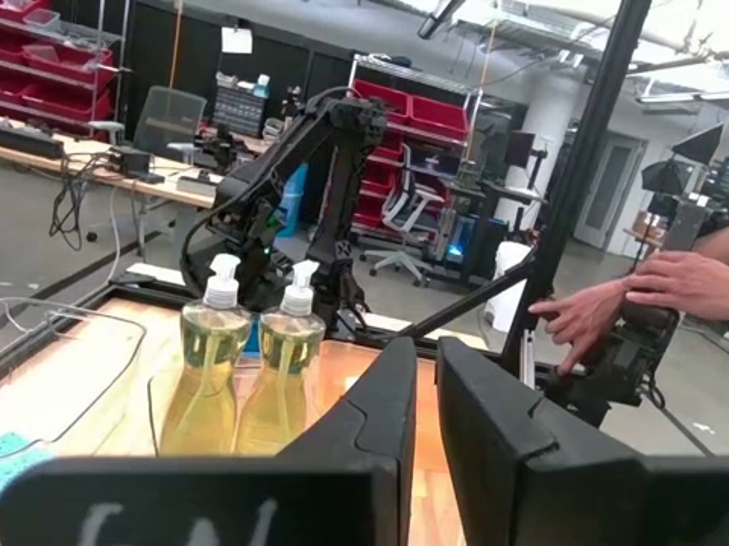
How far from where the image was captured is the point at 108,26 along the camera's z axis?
14.136 ft

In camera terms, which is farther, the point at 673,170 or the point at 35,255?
the point at 673,170

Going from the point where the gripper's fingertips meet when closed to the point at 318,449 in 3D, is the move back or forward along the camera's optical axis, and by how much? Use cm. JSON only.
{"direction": "back", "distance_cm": 4.8}

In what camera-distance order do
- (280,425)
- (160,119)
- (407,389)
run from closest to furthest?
1. (407,389)
2. (280,425)
3. (160,119)

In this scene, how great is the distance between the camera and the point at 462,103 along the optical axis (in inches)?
183.60

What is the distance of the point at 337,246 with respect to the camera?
2.762ft

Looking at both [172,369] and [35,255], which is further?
[35,255]

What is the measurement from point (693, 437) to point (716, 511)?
11.247 ft

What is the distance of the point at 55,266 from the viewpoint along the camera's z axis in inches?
115.47

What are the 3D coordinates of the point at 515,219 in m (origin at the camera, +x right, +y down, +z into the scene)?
(1.337, -0.476, 4.303)

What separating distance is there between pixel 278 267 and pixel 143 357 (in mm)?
231

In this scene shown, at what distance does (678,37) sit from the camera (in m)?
4.397

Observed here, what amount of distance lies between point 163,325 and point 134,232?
314.5 centimetres

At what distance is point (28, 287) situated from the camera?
2.626m

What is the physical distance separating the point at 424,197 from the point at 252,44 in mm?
2150

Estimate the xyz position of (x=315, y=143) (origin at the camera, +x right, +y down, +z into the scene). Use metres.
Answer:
(-0.071, -0.188, 0.720)

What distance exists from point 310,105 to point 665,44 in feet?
17.090

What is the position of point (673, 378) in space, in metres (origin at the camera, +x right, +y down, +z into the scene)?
(2.317, 0.792, 3.565)

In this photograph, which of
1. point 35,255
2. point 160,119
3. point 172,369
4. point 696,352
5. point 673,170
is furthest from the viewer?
point 673,170

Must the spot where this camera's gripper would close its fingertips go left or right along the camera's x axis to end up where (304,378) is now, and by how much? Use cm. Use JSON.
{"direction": "left", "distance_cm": 7.3}

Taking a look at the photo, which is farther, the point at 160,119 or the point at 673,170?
the point at 673,170

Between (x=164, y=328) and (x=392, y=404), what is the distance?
808 mm

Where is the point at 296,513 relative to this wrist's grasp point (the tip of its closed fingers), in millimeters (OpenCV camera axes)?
(-19, -3, -74)

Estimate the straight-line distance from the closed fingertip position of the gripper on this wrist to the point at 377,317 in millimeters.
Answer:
943

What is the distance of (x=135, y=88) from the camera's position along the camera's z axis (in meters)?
4.592

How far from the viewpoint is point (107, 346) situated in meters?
0.712

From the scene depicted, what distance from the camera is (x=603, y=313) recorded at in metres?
0.724
